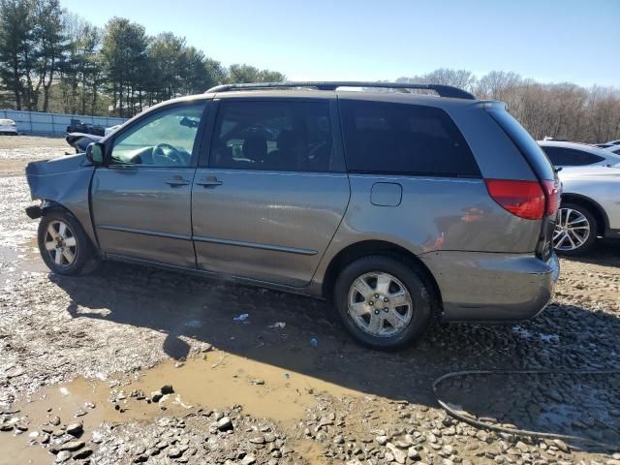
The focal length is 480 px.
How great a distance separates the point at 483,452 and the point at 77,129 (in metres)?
35.0

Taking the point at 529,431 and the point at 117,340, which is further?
the point at 117,340

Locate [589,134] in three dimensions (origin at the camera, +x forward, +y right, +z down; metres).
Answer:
(63.59, 37.31, -13.13)

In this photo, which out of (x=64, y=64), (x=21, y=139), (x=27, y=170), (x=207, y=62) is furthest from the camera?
(x=207, y=62)

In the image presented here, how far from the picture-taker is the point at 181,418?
278 centimetres

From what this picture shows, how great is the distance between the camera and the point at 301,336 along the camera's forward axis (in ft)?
12.6

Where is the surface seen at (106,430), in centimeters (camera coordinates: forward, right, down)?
(266, -114, 110)

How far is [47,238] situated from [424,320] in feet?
13.0

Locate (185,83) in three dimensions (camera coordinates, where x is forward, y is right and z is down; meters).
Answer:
(59.81, -15.63, -18.67)

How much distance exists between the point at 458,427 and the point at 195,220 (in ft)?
8.46

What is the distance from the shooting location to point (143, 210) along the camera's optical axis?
4.33m

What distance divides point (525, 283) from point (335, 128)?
1760 millimetres

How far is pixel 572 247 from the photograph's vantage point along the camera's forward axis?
6.75m

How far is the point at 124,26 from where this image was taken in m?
48.5

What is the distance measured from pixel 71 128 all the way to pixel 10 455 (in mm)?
34454

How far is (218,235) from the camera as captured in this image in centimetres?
402

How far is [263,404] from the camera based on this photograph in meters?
2.97

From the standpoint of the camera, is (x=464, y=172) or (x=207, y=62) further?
(x=207, y=62)

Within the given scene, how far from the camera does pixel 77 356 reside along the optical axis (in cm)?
341

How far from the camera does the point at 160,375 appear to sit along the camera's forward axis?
3.23 metres

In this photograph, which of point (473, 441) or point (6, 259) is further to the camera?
point (6, 259)

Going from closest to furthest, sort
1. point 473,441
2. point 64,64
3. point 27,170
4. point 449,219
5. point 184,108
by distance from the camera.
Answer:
point 473,441
point 449,219
point 184,108
point 27,170
point 64,64

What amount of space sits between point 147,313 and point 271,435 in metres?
2.00
